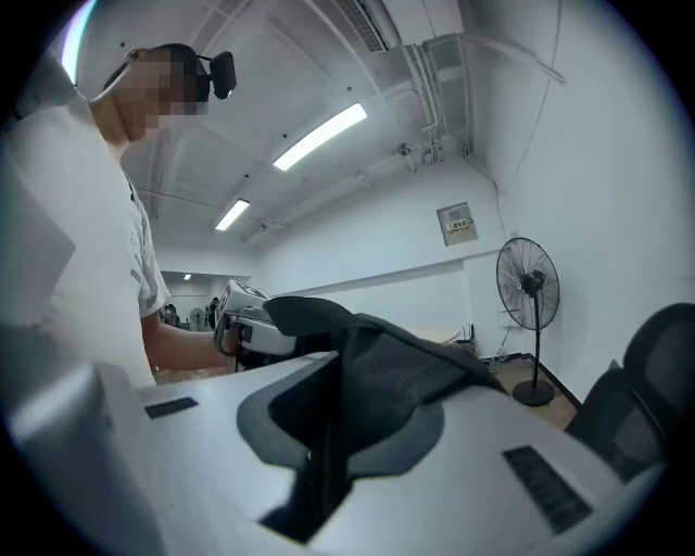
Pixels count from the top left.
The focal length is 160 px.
The camera sees the spot at pixel (413, 277) at a depth of 236 centimeters.
The actual distance between the spot at pixel (367, 144) and the spot at pixel (263, 335) is close to 269 centimeters.
The spot at pixel (466, 186) and the spot at pixel (212, 229) sit about 535 centimeters from each other.
